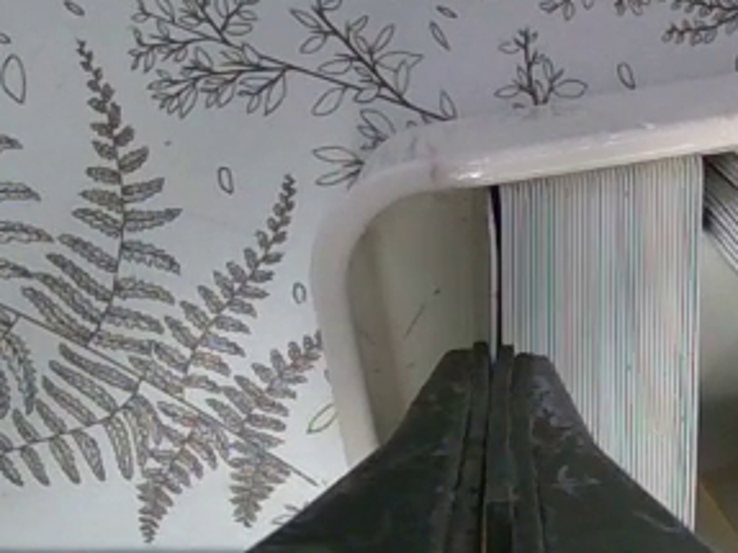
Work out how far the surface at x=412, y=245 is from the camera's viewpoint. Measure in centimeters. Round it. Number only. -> 18
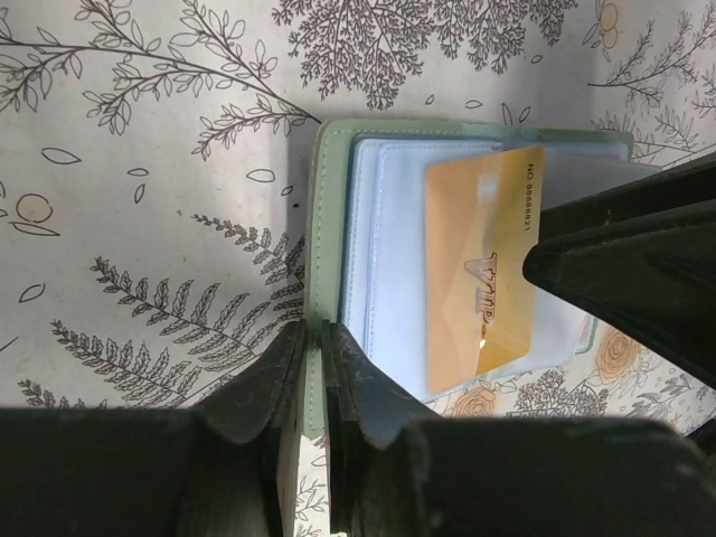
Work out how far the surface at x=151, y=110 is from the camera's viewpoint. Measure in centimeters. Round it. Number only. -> 12
